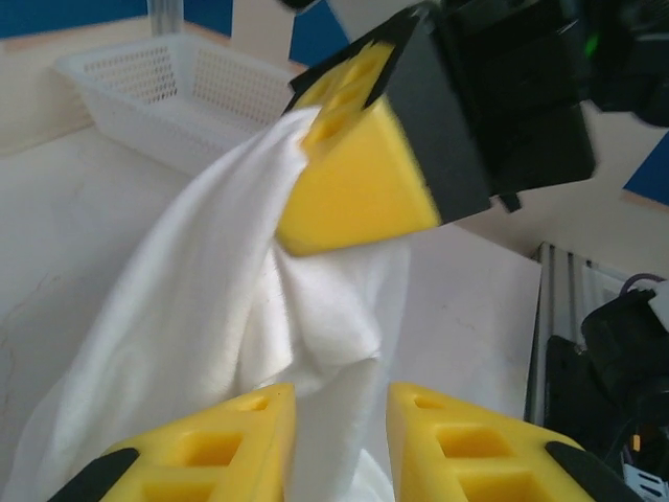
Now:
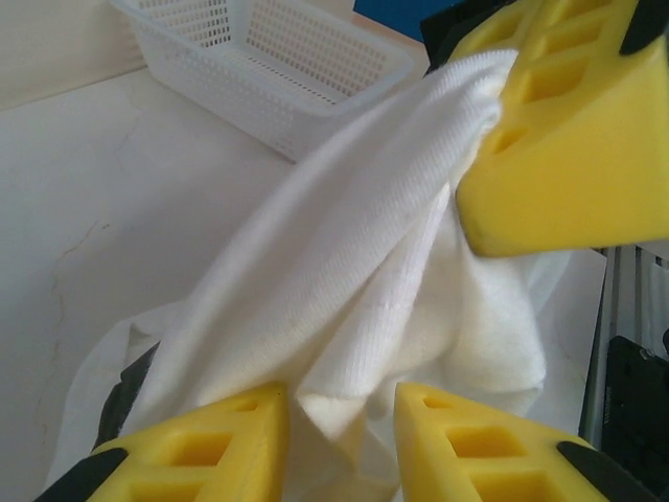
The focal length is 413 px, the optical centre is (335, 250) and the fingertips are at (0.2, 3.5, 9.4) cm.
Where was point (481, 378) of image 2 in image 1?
[328, 354]
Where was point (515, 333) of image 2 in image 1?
[341, 313]
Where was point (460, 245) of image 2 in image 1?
[277, 252]
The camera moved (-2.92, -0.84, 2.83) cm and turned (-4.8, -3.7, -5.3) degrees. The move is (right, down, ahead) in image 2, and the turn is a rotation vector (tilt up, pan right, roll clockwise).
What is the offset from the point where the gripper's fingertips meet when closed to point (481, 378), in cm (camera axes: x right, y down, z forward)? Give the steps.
In image 1: (328, 354)
Lens distortion: small
Without the rotation = (328, 354) rotated by (4.8, 3.7, 5.3) degrees = (347, 318)
Disparity in x = 347 - 481 = -134 px
Pixels from centre = 347 - 335 = 12 px
Depth = (focal length * move right - pixels from centre * move ahead) / disparity = (413 * (-2.92) - 12 * 2.83) / (-134) = (-1205.96 - 33.96) / (-134) = -1239.92 / (-134) = 9.3 cm
Right of the camera = (x - centre x) * depth / focal length = (481 - 335) * 9.3 / 413 = 3.3 cm
Down from the camera = (y - centre y) * depth / focal length = (378 - 250) * 9.3 / 413 = 2.9 cm
Offset = (right, down, depth) - fingertips = (3.3, 2.9, 9.3) - (0.2, 3.5, 9.4) = (3.1, -0.6, -0.1) cm
Would the fingertips close on that exact spot? maybe
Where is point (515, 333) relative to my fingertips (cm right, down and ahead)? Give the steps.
In image 1: (341, 313)
Lens distortion: small
Without the rotation = (341, 313) rotated by (4.8, 3.7, 5.3) degrees = (363, 280)
Disparity in x = 363 - 515 = -152 px
Pixels from centre = 363 - 335 = 28 px
Depth = (focal length * move right - pixels from centre * move ahead) / disparity = (413 * (-2.92) - 28 * 2.83) / (-152) = (-1205.96 - 79.24) / (-152) = -1285.2 / (-152) = 8.5 cm
Right of the camera = (x - centre x) * depth / focal length = (515 - 335) * 8.5 / 413 = 3.7 cm
Down from the camera = (y - centre y) * depth / focal length = (333 - 250) * 8.5 / 413 = 1.7 cm
Offset = (right, down, depth) - fingertips = (3.7, 1.7, 8.5) - (0.2, 3.5, 9.4) = (3.5, -1.8, -0.9) cm
Would the fingertips close on that exact spot? no
